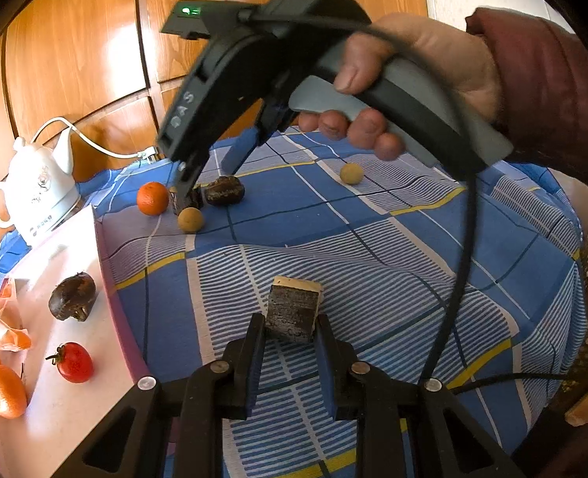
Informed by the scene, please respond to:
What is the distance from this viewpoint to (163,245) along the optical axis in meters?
0.179

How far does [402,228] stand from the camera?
0.195m

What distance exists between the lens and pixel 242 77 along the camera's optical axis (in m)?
0.094

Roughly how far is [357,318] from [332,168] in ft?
0.749

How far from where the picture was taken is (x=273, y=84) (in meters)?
0.109

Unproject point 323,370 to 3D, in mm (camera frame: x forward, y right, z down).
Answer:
(78, 11, 47)

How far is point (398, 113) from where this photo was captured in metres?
0.098

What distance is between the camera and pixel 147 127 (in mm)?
401

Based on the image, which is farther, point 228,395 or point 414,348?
point 414,348

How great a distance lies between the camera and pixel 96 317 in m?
0.127

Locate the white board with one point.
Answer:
(75,416)

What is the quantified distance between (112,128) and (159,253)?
1.381 ft

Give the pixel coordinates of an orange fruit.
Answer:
(5, 390)

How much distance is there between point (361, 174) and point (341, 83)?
175mm

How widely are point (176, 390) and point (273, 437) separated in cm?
5.0

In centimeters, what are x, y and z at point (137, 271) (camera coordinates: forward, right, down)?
(16.2, -12.5, 2.4)

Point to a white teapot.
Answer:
(36, 189)

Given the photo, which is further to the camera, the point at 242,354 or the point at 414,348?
the point at 414,348

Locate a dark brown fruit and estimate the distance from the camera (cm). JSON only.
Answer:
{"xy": [224, 191], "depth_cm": 23.5}

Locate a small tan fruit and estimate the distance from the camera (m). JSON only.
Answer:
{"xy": [190, 219], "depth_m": 0.201}

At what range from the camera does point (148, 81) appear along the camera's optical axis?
348 millimetres

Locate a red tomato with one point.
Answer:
(75, 362)

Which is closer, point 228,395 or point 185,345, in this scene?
point 228,395
